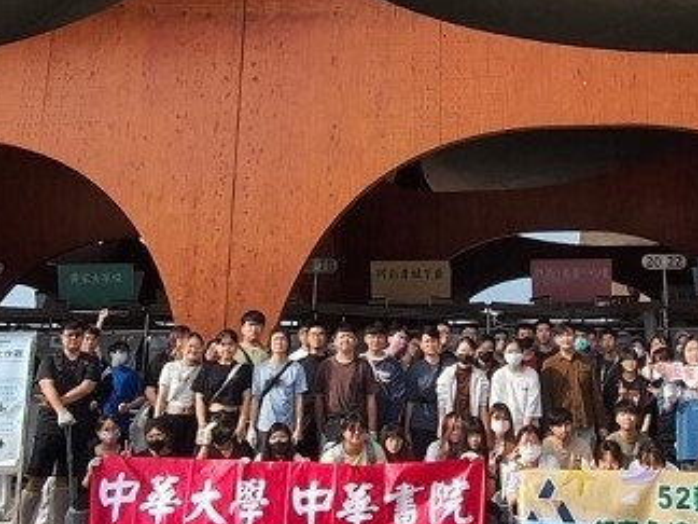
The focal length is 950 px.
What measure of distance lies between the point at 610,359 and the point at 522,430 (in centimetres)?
217

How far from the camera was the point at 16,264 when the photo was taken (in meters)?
18.6

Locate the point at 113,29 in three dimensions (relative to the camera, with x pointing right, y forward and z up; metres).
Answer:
(-2.68, 11.30, 2.69)

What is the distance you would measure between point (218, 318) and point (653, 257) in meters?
7.97

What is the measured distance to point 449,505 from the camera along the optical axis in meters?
6.59

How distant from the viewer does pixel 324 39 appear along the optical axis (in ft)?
35.7

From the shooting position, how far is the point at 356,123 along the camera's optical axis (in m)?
10.7

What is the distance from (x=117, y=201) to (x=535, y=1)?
250 inches

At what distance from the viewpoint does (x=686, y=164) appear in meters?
16.6

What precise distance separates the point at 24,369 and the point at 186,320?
150 inches

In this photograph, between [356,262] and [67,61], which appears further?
[356,262]

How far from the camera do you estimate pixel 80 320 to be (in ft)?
53.5

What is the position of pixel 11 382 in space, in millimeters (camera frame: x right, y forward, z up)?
(-2229, 6895, -792)

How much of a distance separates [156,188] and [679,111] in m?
5.84

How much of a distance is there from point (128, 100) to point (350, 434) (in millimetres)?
5662

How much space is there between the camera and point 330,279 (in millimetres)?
17821

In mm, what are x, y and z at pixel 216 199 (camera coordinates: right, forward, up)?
(-1410, 10672, 694)

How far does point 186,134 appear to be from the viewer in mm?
10871

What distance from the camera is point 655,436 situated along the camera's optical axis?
25.3 ft

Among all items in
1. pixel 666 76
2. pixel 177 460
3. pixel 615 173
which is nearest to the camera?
pixel 177 460

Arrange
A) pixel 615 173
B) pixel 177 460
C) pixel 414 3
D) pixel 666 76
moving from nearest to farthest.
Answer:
pixel 177 460, pixel 666 76, pixel 414 3, pixel 615 173

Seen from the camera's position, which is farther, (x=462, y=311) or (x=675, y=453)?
(x=462, y=311)

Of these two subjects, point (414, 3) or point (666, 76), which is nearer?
point (666, 76)
